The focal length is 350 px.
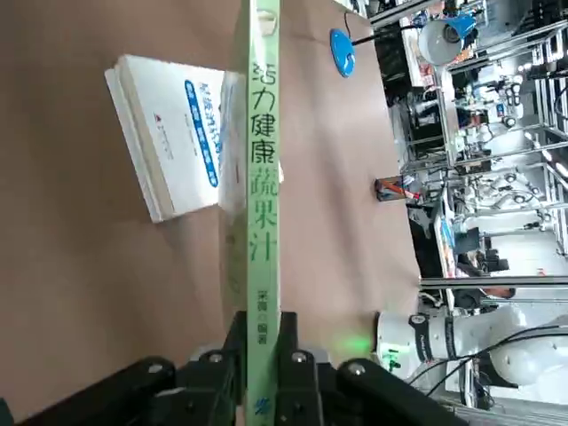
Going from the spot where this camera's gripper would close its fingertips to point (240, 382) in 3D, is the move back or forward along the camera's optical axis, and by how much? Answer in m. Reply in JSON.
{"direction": "back", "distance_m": 0.035}

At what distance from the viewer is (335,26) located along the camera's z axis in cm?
102.3

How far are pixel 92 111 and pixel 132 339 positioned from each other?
0.24m

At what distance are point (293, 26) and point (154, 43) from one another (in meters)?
0.45

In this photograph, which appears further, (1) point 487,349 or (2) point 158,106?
(1) point 487,349

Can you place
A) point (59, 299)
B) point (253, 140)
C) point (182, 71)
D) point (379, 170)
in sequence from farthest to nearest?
1. point (379, 170)
2. point (182, 71)
3. point (59, 299)
4. point (253, 140)

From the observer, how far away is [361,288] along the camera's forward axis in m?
0.95

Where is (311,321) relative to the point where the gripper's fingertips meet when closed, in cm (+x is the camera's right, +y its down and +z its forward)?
(5.9, 15.7, 53.1)

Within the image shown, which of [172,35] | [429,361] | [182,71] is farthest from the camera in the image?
[429,361]

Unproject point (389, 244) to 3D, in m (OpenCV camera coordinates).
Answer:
(0.369, 0.095, 1.228)

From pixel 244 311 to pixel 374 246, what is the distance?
3.265 feet

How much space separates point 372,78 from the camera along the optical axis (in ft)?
4.30

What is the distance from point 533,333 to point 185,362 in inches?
31.48

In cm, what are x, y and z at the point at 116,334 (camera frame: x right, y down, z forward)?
(-17.2, 11.8, 34.8)

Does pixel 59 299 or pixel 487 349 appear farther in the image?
pixel 487 349

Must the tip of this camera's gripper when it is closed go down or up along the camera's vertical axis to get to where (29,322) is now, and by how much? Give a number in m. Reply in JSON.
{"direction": "down", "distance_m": 0.037}

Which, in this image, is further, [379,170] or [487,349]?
[379,170]

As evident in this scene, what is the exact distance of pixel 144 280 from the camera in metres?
0.38

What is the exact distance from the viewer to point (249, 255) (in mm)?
128

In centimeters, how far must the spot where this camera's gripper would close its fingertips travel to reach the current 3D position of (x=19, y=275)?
24.9

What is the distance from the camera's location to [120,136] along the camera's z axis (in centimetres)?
37.8

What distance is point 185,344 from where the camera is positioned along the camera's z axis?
0.42m

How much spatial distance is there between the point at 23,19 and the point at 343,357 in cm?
79.2

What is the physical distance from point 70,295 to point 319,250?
0.52 metres

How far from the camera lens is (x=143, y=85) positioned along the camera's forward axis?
14.15 inches

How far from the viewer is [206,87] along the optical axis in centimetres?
44.1

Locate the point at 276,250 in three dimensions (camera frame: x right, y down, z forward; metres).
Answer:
(-0.003, 0.012, 0.130)
